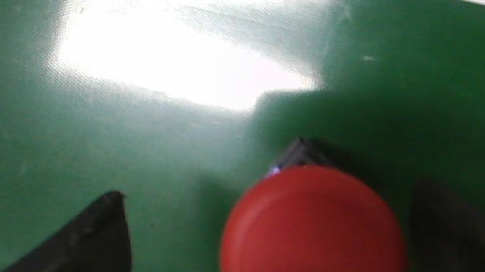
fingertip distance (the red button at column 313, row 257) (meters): 0.022
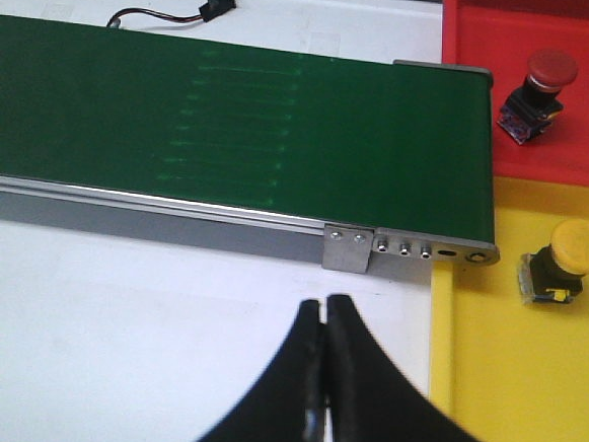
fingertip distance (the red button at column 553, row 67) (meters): 0.345
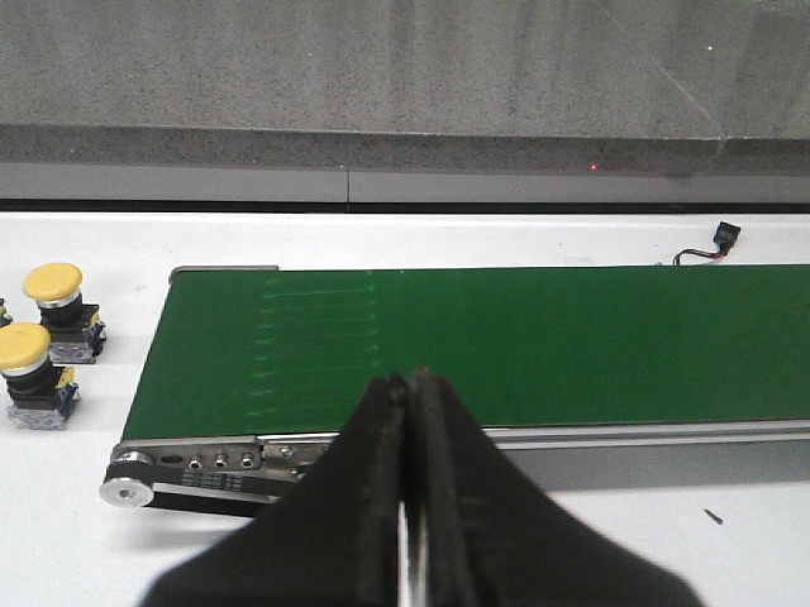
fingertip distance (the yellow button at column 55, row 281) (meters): 0.406
